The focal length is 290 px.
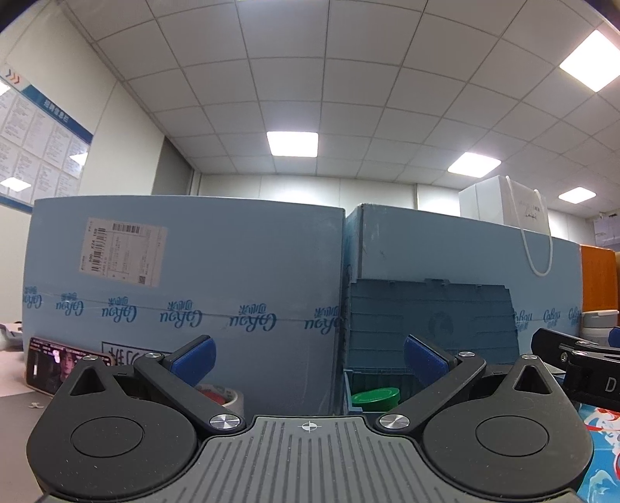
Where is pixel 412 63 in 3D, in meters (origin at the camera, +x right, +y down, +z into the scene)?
(0.777, -1.570, 1.718)

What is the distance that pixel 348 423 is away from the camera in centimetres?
6.1

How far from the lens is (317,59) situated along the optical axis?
180.7 cm

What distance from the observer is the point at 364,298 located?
0.990 ft

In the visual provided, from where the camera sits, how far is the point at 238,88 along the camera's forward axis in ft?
7.167

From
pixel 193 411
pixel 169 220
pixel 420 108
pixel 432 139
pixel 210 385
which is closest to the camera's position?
pixel 193 411

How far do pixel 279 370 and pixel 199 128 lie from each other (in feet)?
10.863

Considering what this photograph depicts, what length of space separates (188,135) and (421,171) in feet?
10.092

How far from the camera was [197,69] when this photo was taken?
186.4 centimetres

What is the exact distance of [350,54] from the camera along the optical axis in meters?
1.717

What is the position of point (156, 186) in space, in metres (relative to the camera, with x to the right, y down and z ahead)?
(-1.824, -0.957, 2.965)

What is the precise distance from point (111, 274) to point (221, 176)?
426.9cm

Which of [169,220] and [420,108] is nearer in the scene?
[169,220]

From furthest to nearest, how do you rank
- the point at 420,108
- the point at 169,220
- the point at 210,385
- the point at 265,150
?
1. the point at 265,150
2. the point at 420,108
3. the point at 169,220
4. the point at 210,385

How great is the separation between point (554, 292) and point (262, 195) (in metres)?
4.087

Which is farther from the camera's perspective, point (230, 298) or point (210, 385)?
point (230, 298)

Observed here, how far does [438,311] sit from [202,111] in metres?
3.048

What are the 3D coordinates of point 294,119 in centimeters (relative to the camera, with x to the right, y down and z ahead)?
(-17.3, -153.5, 271.7)

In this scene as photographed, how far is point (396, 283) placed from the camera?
12.13 inches

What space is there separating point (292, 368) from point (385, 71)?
2.369 metres

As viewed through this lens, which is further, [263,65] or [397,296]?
[263,65]

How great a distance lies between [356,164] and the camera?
12.045ft

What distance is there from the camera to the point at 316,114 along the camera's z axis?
8.572 ft
